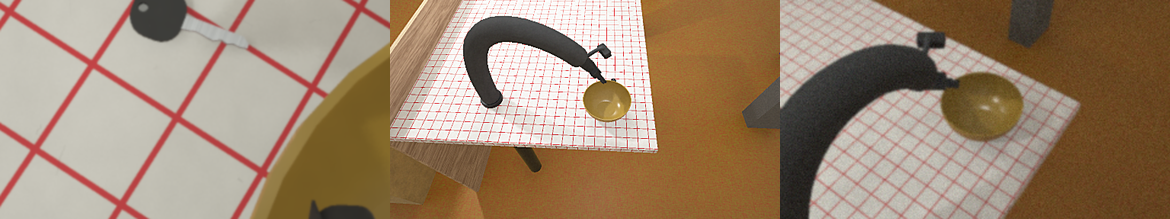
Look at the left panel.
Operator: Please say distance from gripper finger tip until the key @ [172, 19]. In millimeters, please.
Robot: About 104 millimeters
